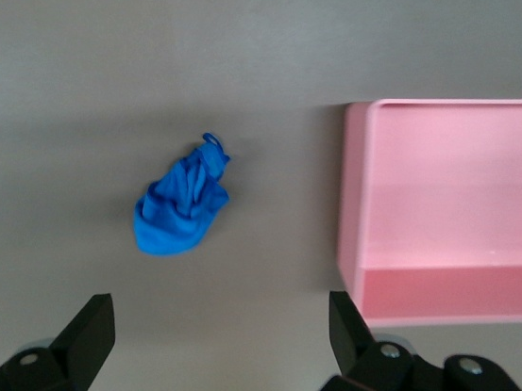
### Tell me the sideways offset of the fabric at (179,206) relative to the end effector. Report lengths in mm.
Left by 62 mm.

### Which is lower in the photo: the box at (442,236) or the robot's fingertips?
The robot's fingertips.

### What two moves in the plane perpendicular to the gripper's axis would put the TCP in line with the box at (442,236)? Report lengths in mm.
Right by 265 mm, down by 64 mm.

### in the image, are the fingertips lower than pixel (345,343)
No.

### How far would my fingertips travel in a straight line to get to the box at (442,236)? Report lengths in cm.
40.1 cm.

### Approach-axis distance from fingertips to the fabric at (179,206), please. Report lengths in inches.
10.0 in.

